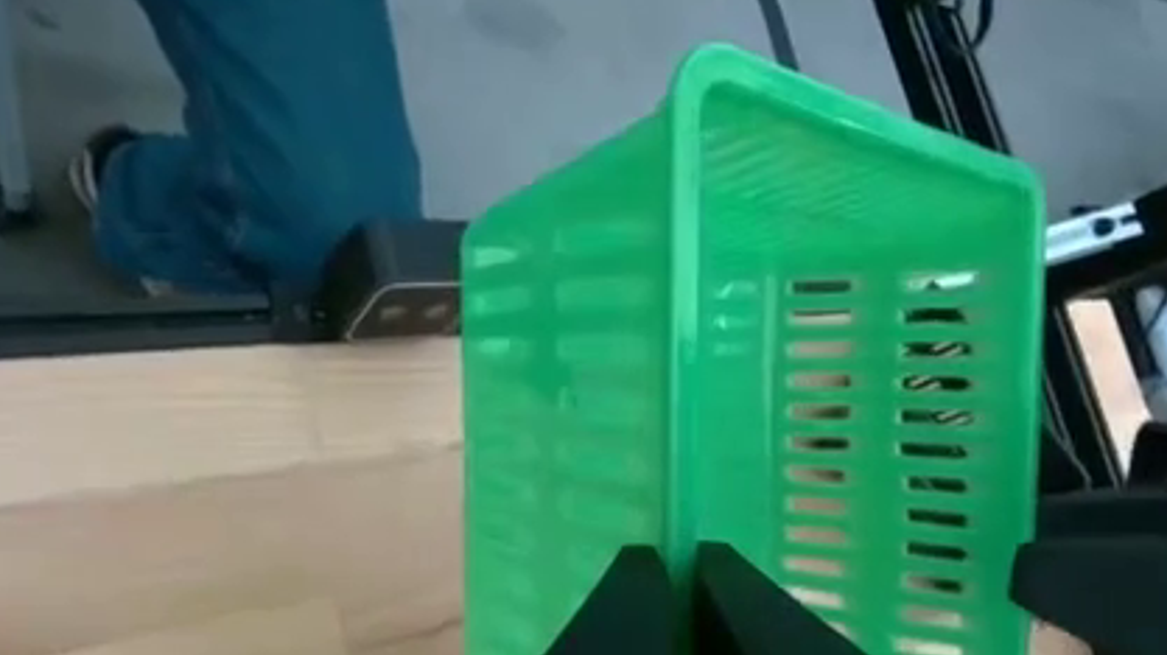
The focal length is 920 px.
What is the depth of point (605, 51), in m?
1.71
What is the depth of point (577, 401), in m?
0.13
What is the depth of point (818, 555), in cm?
19.3
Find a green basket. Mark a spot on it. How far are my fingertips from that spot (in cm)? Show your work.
Where the fingertips would meet: at (665, 582), depth ≈ 10.9 cm
Green basket: at (754, 289), depth ≈ 19.4 cm
Ahead = object depth - fingertip depth = 19.4 - 10.9 = 8.5 cm
Right of the fingertips ≈ 2.7 cm
Down from the fingertips ≈ -4.8 cm
Total distance = √(ahead² + right² + down²) = √(8.5² + 2.7² + (-4.8)²) = 10.1 cm
